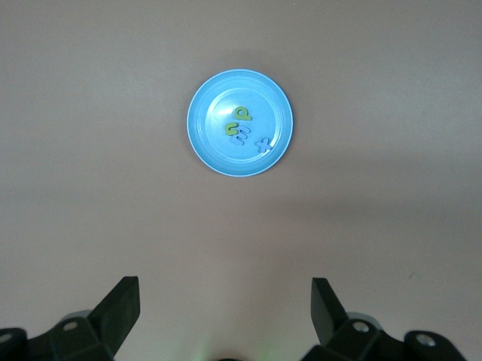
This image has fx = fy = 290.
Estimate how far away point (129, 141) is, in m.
0.588
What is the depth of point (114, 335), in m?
0.123
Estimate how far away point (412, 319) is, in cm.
64.9
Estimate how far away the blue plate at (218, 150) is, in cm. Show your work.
Physical size: about 20.2 cm
Edge pixels: (201, 85), (277, 161)
Size in pixels = sqrt((277 - 201)^2 + (161 - 85)^2) = 107 px
Depth = focal length * physical size / size in pixels = 290 * 20.2 / 107 = 54.7 cm
